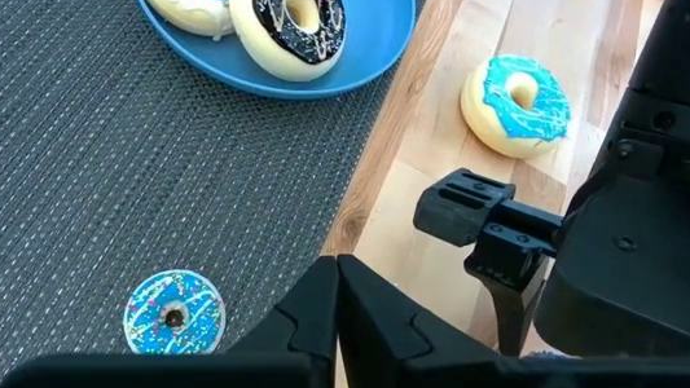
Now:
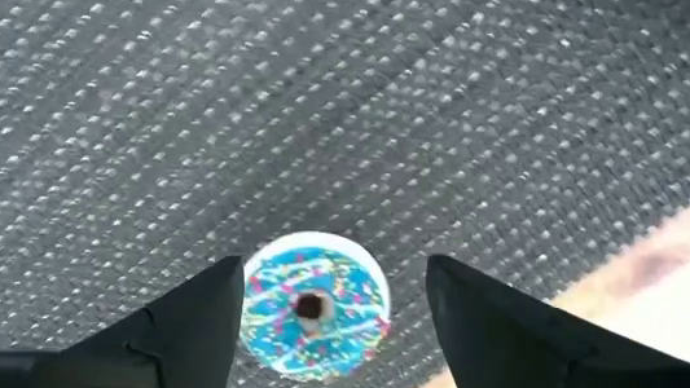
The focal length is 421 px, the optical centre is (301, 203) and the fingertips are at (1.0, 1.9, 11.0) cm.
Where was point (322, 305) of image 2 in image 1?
[181, 314]
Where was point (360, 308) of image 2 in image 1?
[198, 295]
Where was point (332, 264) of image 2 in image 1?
[172, 278]
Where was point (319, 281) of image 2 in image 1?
[168, 290]
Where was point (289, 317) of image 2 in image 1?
[162, 325]
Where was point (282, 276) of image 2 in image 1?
[146, 295]
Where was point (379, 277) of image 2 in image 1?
[200, 276]
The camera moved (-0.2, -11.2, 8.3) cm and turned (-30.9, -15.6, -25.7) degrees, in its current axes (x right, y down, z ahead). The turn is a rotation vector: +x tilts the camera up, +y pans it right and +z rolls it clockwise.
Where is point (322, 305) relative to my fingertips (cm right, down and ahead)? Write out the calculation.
Same point in image 1: (181, 314)
Lens distortion: small
Without the rotation = (181, 314) rotated by (30.9, 15.6, 25.7) degrees = (312, 50)
Parallax in y = 50 - 305 = -255 px
Pixels from centre = 50 - 203 = -153 px
Depth = (focal length * move down - pixels from centre * move ahead) / parallax = (421 * (-11.2) - (-153) * 8.3) / (-255) = (-4715.2 - (-1269.9)) / (-255) = -3445.3 / (-255) = 13.5 cm
Right of the camera = (x - centre x) * depth / focal length = (322 - 301) * 13.5 / 421 = 0.7 cm
Down from the camera = (y - centre y) * depth / focal length = (305 - 203) * 13.5 / 421 = 3.3 cm
Offset = (right, down, depth) - fingertips = (0.7, 3.3, 13.5) - (1.0, 1.9, 11.0) = (-0.3, 1.4, 2.5) cm
Would closing now pinch that exact spot? no
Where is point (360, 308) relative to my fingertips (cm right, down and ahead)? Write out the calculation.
Same point in image 1: (198, 295)
Lens distortion: small
Without the rotation = (198, 295) rotated by (30.9, 15.6, 25.7) degrees = (334, 39)
Parallax in y = 39 - 308 = -269 px
Pixels from centre = 39 - 203 = -164 px
Depth = (focal length * move down - pixels from centre * move ahead) / parallax = (421 * (-11.2) - (-164) * 8.3) / (-269) = (-4715.2 - (-1361.2)) / (-269) = -3354 / (-269) = 12.5 cm
Right of the camera = (x - centre x) * depth / focal length = (360 - 301) * 12.5 / 421 = 1.8 cm
Down from the camera = (y - centre y) * depth / focal length = (308 - 203) * 12.5 / 421 = 3.1 cm
Offset = (right, down, depth) - fingertips = (1.8, 3.1, 12.5) - (1.0, 1.9, 11.0) = (0.8, 1.2, 1.5) cm
Would closing now pinch that exact spot? maybe
